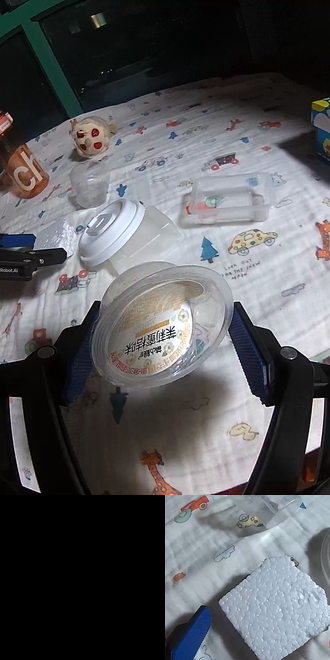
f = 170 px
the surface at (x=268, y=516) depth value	14.2 cm.
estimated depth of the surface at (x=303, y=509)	16.9 cm.
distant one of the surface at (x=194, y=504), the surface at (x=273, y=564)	The surface at (x=194, y=504).
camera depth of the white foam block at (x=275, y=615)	10.7 cm.
